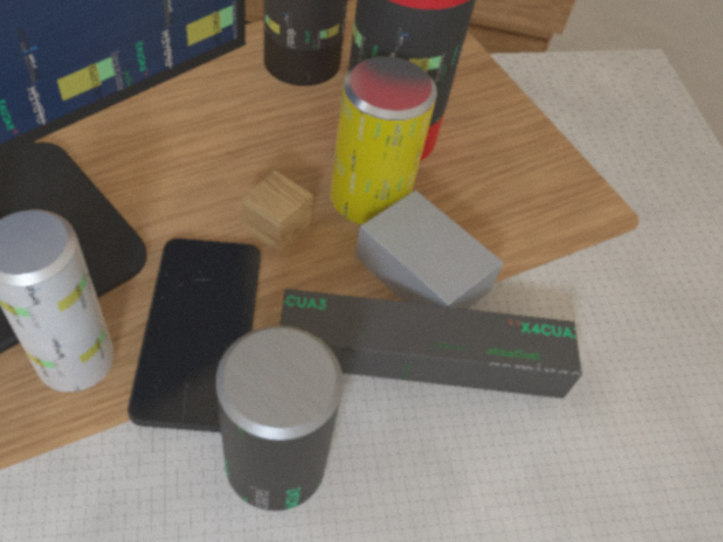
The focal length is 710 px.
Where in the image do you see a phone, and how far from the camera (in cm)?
(192, 331), 50.0 cm

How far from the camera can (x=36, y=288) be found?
0.37 m

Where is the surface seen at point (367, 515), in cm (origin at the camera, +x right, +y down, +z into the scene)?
(0.4, 15.5, 44.9)

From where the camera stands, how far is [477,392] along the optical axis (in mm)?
512

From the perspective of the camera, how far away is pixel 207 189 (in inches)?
23.32

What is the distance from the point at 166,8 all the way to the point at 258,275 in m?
0.20

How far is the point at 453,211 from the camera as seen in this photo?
0.61m

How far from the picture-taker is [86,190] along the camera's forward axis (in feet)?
1.85

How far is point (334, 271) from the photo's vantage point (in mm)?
557

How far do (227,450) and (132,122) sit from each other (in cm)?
35.6

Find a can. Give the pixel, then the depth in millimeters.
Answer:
[379, 136], 505 millimeters

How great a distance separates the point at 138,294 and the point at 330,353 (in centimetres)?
21.1

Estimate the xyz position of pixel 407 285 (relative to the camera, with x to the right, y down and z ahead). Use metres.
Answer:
(0.033, 0.011, 0.531)

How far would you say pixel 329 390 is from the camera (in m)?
0.36

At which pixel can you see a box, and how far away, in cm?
(440, 342), 48.6 cm

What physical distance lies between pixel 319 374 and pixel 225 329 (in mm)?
158

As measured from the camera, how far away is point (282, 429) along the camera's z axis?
1.139 feet
